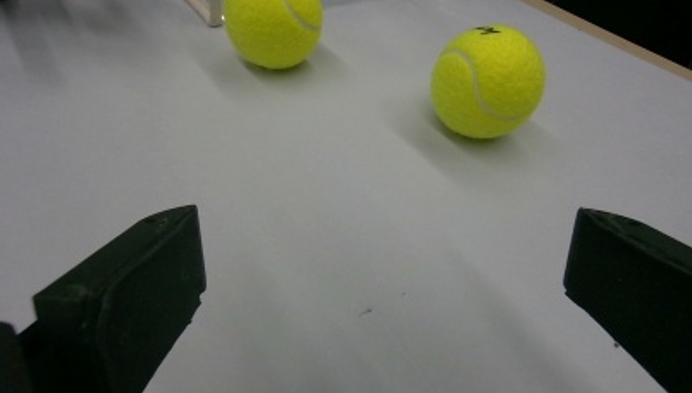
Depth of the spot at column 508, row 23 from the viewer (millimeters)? Maybe 378 millimeters.
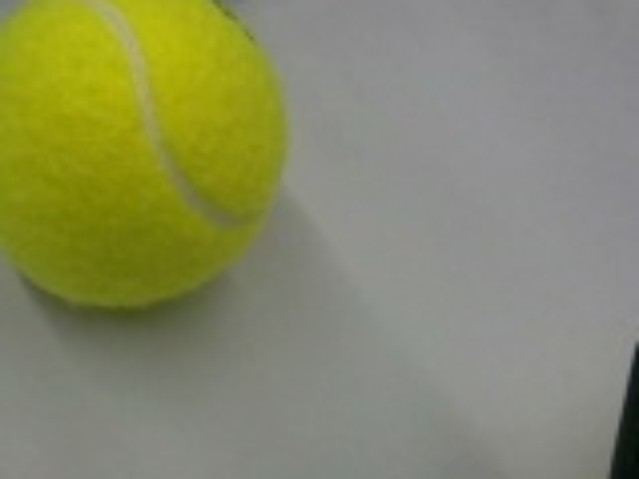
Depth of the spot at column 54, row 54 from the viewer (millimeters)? Maybe 152 millimeters.
